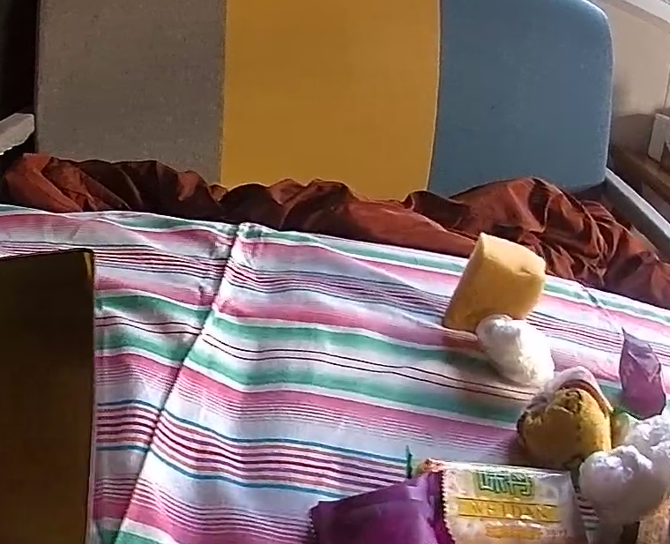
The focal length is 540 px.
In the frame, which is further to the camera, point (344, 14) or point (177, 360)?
point (344, 14)

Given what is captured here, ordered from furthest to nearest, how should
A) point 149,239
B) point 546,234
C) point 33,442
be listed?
point 546,234 → point 149,239 → point 33,442

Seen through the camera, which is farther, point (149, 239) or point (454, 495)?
point (149, 239)

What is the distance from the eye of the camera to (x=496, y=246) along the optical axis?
1.252 feet

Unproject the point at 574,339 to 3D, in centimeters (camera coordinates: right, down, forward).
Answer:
(20.4, 4.4, 42.4)

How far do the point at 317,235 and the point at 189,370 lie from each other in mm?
224

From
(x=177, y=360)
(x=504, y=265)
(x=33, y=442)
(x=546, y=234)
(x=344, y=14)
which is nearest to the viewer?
(x=33, y=442)

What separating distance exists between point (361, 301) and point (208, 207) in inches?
8.33

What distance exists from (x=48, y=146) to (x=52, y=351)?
80.9cm

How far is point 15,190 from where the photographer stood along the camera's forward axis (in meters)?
0.520

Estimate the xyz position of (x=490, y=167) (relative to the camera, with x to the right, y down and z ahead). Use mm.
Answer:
(298, -201, 984)

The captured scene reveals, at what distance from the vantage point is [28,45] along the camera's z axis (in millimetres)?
961

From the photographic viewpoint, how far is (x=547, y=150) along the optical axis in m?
0.978

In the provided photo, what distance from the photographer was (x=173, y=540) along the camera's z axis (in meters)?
0.208

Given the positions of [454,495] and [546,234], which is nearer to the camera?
[454,495]

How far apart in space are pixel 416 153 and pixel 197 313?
71.0 cm

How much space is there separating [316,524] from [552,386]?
0.550 feet

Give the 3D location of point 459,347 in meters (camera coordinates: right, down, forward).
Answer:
(0.090, 0.050, 0.377)

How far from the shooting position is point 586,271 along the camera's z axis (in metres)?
0.674

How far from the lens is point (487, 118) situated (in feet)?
3.140

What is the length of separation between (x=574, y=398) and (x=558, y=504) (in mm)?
61

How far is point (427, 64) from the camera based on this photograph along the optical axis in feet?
3.047

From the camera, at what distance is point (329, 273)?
0.432 m
